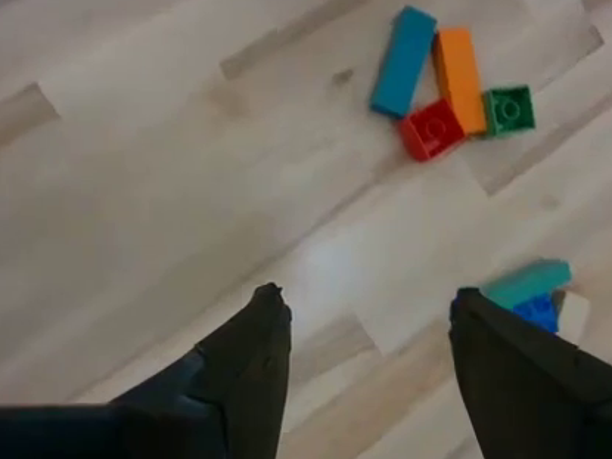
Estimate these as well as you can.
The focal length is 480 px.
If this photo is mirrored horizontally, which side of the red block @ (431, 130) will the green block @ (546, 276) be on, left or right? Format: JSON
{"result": "left"}
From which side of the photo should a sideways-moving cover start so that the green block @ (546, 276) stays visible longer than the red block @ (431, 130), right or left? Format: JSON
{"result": "left"}
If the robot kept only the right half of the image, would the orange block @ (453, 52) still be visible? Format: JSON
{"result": "yes"}
